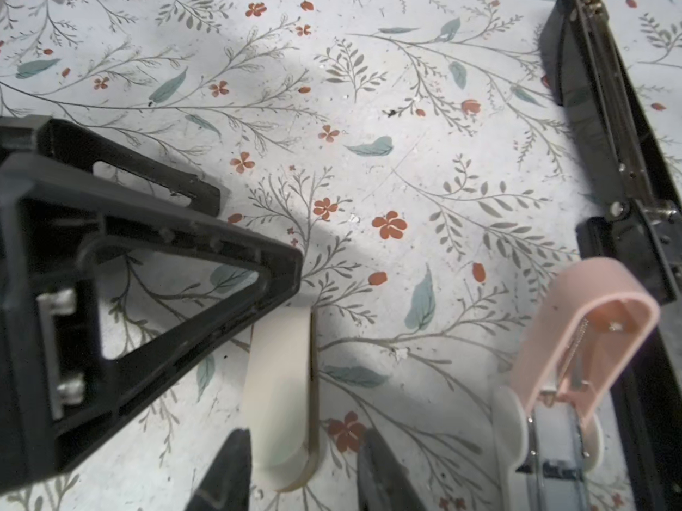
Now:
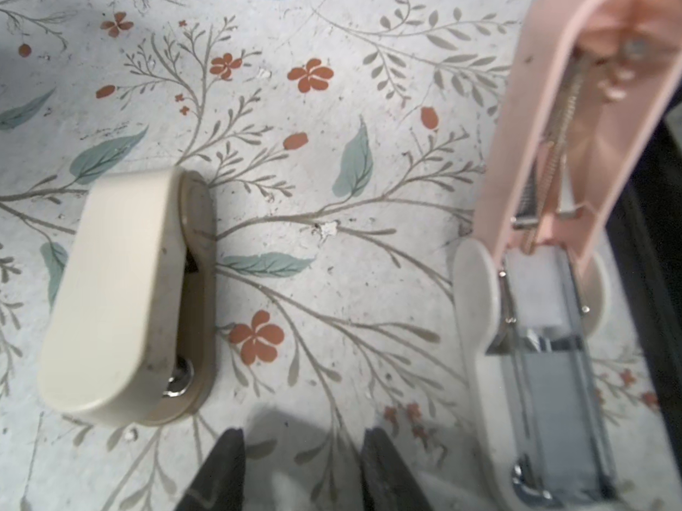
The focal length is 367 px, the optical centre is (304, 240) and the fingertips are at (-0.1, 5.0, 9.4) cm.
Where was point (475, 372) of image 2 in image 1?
[507, 482]
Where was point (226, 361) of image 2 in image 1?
[326, 447]
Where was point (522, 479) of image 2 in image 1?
out of view
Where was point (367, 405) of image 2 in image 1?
[427, 495]
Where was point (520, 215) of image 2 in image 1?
[546, 385]
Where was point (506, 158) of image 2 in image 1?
[539, 352]
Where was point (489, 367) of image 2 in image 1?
[517, 481]
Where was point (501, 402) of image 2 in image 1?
[525, 507]
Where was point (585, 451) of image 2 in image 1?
out of view
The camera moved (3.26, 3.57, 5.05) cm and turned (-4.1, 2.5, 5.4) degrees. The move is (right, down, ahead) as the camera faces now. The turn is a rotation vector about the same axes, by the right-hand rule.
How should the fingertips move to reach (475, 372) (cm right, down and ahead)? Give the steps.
Same point in image 1: (507, 482)
Lens distortion: small, but non-square pixels can throw off triangulation
Depth ~ 9.6 cm
Right of the camera ~ 4.5 cm
Down from the camera ~ 3.2 cm
Offset = (right, down, depth) - fingertips = (4.5, 3.2, 9.6) - (-0.1, 5.0, 9.4) = (4.6, -1.8, 0.2) cm
Between the fingers? maybe
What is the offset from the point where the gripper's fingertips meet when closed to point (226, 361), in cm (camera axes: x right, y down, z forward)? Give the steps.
Same point in image 1: (326, 447)
Lens distortion: small
Without the rotation = (326, 447) rotated by (4.1, -2.5, -5.4) degrees = (327, 411)
Disparity in x = 327 - 226 = 101 px
Pixels from centre = 327 - 304 = 23 px
Depth = (focal length * move right - pixels from centre * move ahead) / disparity = (367 * 3.26 - 23 * 5.05) / 101 = (1196.42 - 116.15) / 101 = 1080.27 / 101 = 10.7 cm
Right of the camera ~ -2.3 cm
Down from the camera ~ 3.3 cm
Offset = (right, down, depth) - fingertips = (-2.3, 3.3, 10.7) - (-0.1, 5.0, 9.4) = (-2.2, -1.7, 1.3) cm
Between the fingers? no
